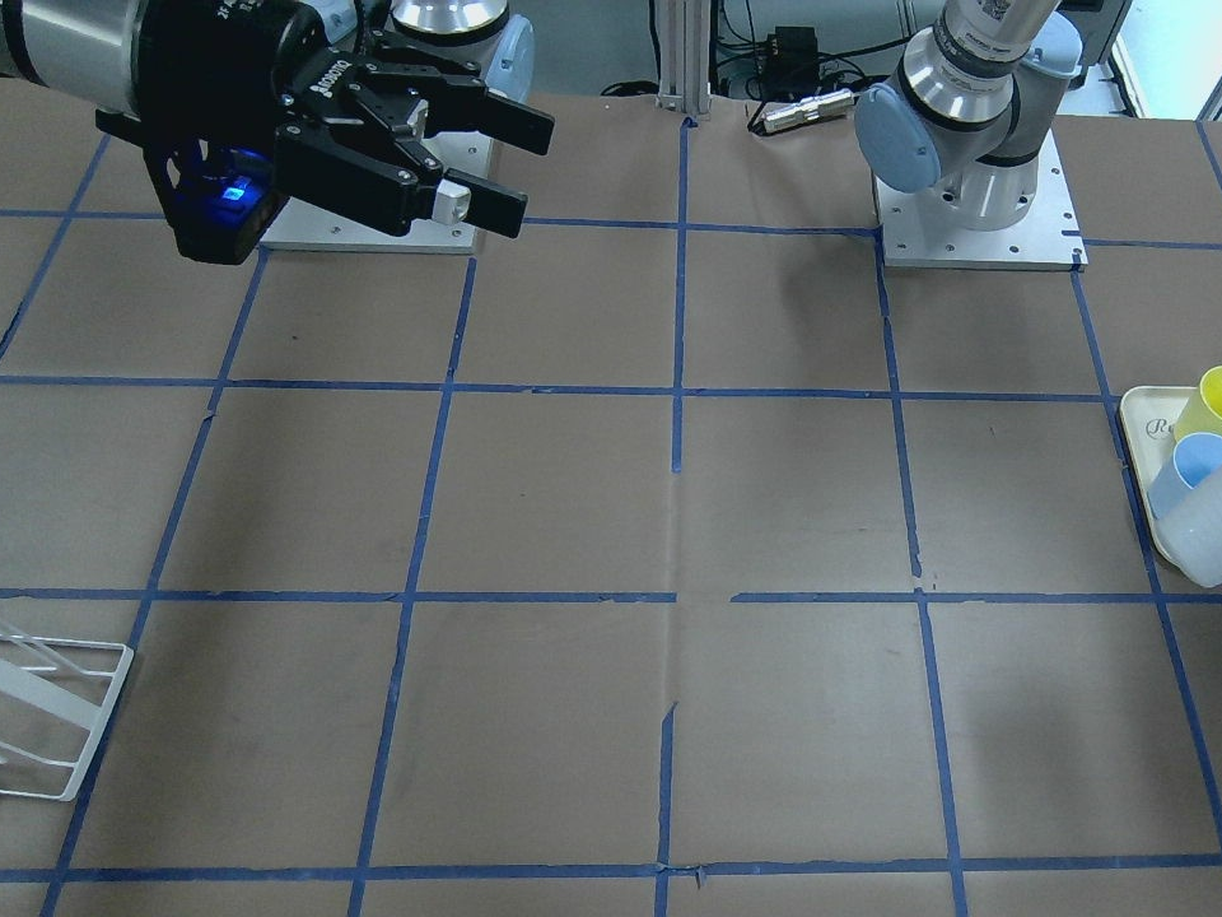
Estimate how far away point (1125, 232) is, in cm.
111.3
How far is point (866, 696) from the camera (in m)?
0.810
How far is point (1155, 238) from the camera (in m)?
1.113
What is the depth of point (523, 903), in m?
0.716
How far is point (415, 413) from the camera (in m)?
0.940
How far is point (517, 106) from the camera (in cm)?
47.7
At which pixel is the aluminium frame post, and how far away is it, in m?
(685, 85), 1.160 m
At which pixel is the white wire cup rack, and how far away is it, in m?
(9, 712), 0.769 m
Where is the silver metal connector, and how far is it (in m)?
(812, 107), 1.172 m
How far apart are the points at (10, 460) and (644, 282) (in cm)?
67.1
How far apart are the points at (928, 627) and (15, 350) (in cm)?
100.2
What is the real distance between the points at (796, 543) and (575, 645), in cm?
23.4
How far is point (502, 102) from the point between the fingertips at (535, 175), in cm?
5.3
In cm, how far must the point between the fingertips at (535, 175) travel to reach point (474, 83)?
6.7
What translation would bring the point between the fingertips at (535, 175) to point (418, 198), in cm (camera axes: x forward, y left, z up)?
-6.4, 3.7, -3.1
